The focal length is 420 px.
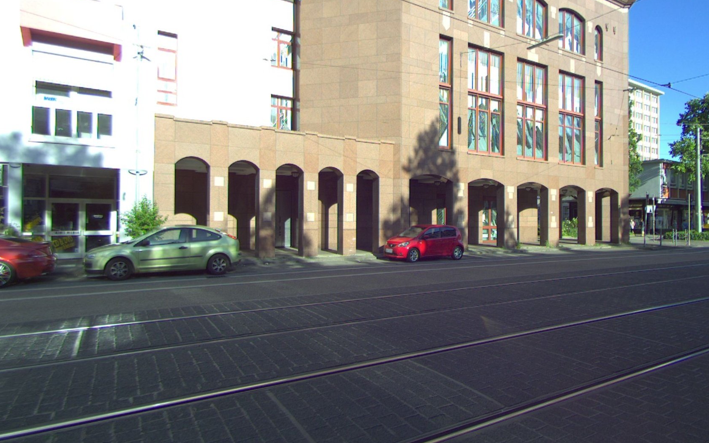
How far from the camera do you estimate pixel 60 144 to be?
13.2 metres

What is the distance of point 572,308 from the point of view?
281 inches

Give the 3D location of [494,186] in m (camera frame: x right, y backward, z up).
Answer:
(7.76, -22.85, 1.84)

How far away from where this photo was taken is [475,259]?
1795cm

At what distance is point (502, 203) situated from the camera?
74.2 feet

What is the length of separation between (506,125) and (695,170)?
3250cm

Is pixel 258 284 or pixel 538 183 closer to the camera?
pixel 258 284

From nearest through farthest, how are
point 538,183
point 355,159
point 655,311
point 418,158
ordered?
point 655,311
point 355,159
point 418,158
point 538,183

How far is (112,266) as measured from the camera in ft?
38.4

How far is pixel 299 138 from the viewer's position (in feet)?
55.0

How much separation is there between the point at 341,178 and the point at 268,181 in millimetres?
3196

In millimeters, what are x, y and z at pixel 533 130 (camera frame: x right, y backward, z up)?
(10518, -24074, 5165)

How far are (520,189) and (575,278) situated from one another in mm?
18185

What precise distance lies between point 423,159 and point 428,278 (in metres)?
9.47

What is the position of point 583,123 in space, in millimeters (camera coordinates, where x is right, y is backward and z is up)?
(14680, -26134, 6038)

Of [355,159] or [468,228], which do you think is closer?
[355,159]

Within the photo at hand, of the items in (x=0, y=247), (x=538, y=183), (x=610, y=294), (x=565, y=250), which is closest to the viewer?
(x=610, y=294)

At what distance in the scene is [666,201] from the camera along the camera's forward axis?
5032 cm

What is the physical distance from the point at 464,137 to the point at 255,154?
35.7 feet

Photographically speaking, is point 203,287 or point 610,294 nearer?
point 610,294

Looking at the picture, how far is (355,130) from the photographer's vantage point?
1931 cm

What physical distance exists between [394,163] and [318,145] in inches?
148

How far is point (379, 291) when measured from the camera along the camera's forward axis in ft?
32.2
